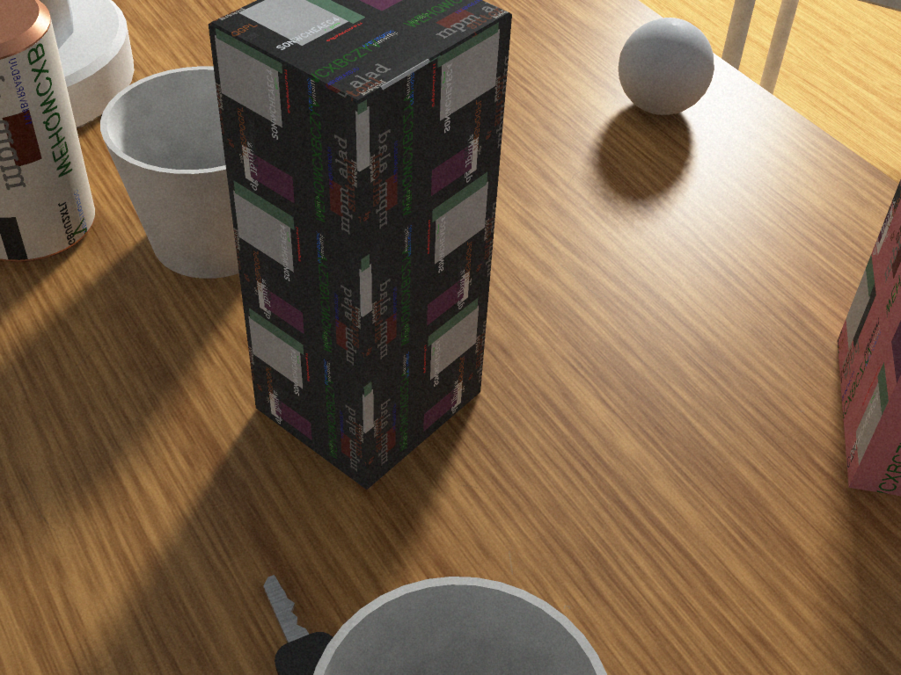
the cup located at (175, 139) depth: 59.3 centimetres
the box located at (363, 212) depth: 38.2 centimetres
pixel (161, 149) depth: 59.0 centimetres
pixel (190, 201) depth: 53.2 centimetres
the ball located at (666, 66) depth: 65.8 centimetres
